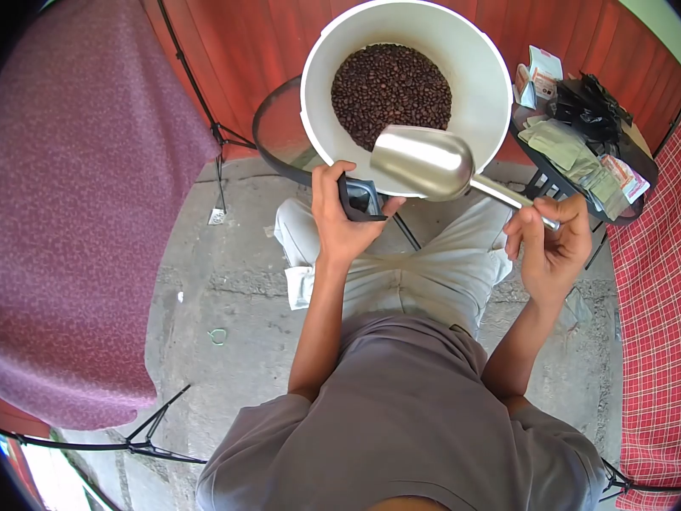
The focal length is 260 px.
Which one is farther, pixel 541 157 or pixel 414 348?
pixel 541 157

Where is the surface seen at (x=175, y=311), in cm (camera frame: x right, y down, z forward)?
(-82.2, 27.4, 109.1)

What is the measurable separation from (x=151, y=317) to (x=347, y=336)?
1.204 m

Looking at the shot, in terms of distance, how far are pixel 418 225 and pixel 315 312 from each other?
0.892 m

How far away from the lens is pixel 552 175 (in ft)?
1.447

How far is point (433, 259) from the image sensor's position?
0.522 meters

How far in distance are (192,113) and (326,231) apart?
1.049 m

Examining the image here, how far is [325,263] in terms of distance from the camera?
13.40 inches

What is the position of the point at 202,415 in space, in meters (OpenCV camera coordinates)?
(-0.616, 0.690, 0.868)

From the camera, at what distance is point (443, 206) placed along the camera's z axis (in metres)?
1.120

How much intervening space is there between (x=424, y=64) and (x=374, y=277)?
41.0 centimetres

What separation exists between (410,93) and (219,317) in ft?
3.634

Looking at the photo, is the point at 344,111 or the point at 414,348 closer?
the point at 414,348

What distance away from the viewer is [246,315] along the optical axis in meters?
1.068

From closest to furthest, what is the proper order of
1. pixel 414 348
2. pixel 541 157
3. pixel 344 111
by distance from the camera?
pixel 414 348 < pixel 344 111 < pixel 541 157

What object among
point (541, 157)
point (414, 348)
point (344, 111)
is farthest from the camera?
point (541, 157)

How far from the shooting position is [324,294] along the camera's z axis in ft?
1.144

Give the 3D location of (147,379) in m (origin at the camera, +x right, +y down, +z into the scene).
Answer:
(-0.603, 0.377, 0.575)

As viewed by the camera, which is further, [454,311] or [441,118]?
[454,311]

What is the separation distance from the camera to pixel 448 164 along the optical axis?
0.222m

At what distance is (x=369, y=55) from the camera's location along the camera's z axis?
35.9 centimetres

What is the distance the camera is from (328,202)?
289 millimetres

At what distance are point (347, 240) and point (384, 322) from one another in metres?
0.150
